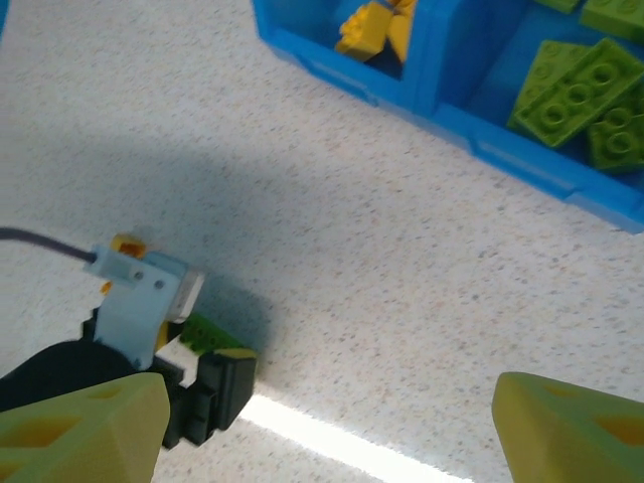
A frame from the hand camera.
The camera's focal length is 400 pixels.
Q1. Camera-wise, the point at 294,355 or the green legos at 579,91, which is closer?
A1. The green legos at 579,91

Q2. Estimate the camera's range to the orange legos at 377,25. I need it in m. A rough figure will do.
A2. 0.30 m

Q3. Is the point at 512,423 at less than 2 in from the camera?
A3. No

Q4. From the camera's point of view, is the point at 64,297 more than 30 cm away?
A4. Yes

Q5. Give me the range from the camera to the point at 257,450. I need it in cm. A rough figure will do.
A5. 34 cm

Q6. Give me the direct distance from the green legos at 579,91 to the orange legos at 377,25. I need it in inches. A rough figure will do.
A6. 6 in

